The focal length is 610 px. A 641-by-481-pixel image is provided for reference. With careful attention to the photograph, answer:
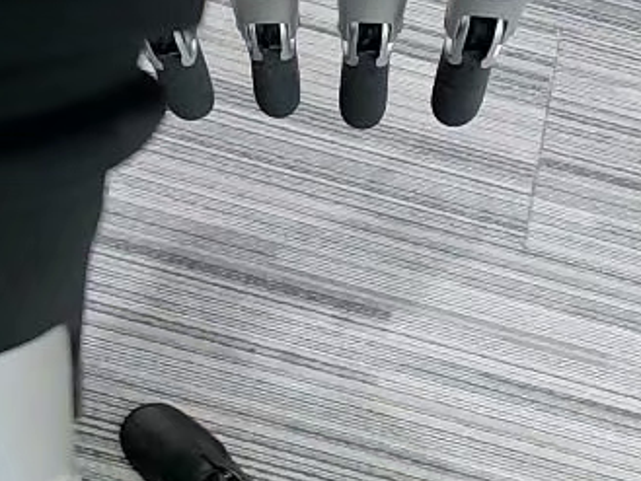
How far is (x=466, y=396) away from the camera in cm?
60.6

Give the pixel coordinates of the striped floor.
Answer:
[599, 400]

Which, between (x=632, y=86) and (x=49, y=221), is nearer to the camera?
(x=49, y=221)

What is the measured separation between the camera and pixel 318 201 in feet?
2.137

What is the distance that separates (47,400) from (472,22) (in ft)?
0.391

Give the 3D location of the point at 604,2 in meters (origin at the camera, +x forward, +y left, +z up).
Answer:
(0.750, -0.341, 0.285)

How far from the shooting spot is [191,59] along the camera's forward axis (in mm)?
161

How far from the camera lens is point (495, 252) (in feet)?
2.127

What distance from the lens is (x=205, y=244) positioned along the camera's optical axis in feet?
2.059

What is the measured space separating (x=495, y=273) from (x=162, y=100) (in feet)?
1.997

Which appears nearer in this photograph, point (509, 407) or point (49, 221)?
point (49, 221)

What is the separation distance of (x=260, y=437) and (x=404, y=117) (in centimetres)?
37.4

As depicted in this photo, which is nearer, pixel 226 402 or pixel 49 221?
pixel 49 221

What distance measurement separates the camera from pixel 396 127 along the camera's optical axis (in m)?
0.684

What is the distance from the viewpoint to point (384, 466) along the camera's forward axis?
0.581 metres

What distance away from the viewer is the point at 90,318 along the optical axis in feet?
1.959

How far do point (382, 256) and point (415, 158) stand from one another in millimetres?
118

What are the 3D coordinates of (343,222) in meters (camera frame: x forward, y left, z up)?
(0.647, -0.025, 0.018)
